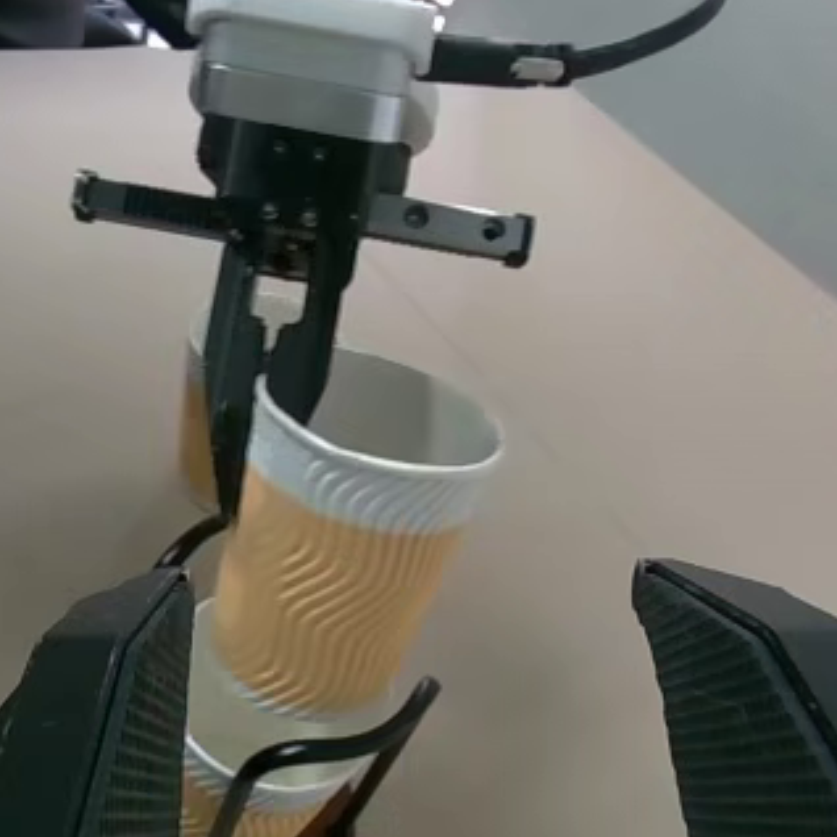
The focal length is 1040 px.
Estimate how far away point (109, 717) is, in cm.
7.3
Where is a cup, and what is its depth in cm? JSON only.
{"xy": [359, 498], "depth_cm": 26.1}
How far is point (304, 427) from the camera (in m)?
0.28
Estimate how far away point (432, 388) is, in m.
0.31
